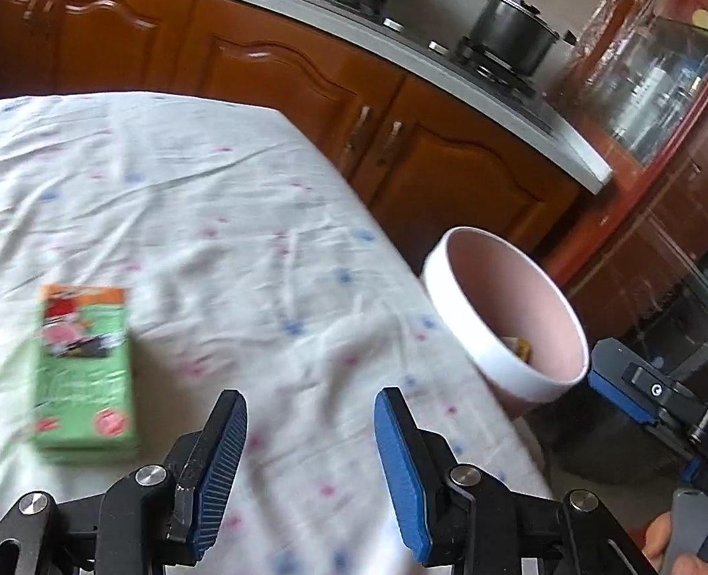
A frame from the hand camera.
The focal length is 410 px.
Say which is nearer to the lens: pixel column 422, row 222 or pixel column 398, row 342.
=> pixel column 398, row 342
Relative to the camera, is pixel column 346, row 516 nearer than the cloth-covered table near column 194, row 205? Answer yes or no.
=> yes
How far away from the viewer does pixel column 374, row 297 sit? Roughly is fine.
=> about 0.32 meters
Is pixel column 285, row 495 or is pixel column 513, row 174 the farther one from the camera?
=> pixel column 513, row 174
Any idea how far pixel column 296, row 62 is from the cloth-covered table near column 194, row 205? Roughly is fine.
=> about 0.56 meters
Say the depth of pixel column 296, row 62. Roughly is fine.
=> about 0.71 meters
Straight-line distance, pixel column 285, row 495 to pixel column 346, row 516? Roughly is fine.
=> about 0.03 meters
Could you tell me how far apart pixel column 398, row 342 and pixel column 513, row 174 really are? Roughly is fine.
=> about 0.65 meters
